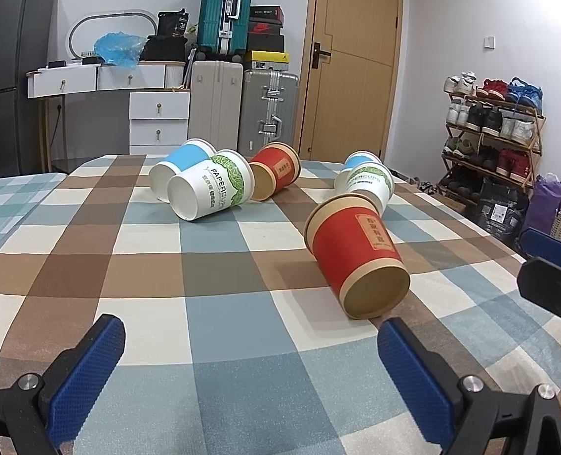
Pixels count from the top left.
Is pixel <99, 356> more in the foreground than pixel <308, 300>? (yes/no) yes
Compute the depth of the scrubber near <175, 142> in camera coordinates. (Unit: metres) I can't find the scrubber in this picture.
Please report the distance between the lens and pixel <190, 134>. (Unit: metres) 1.918 m
